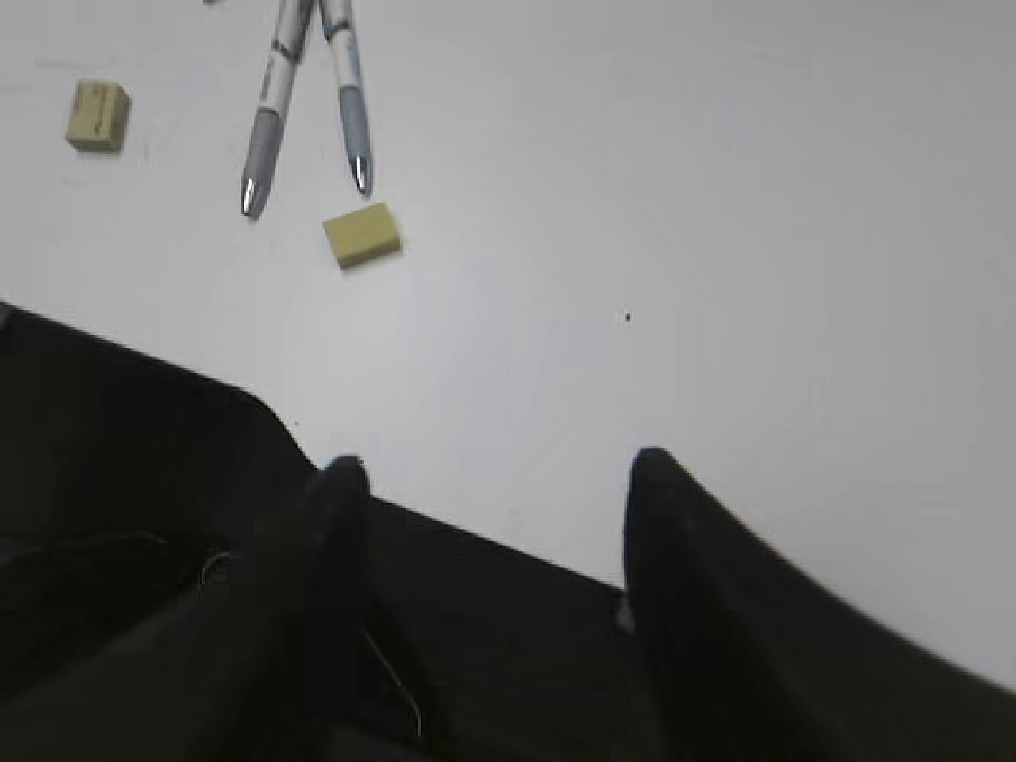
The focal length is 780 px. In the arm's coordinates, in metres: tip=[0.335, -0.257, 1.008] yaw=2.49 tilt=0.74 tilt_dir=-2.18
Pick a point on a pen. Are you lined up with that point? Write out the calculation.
Pen: at (265, 119)
Spot straight below the gripper: (514, 568)
Error right in the image ≈ -0.112 m
Error up in the image ≈ 0.203 m
Image right, in the arm's axes = (cos(yaw), sin(yaw)) = (cos(2.49), sin(2.49)) = (-0.795, 0.606)
Image up, in the arm's axes = (-sin(yaw), cos(yaw)) = (-0.606, -0.795)
Move = error right × image right + error up × image up = -0.112 × (-0.795, 0.606) + 0.203 × (-0.606, -0.795) = (-0.034, -0.229) m
New position = tip + move = (0.335, -0.257) + (-0.034, -0.229) = (0.301, -0.486) m
Distance to move = √((-0.034)² + (-0.229)²) = 0.232 m
Lined up (within 0.02 m)? 0.232 ≥ 0.02, so no
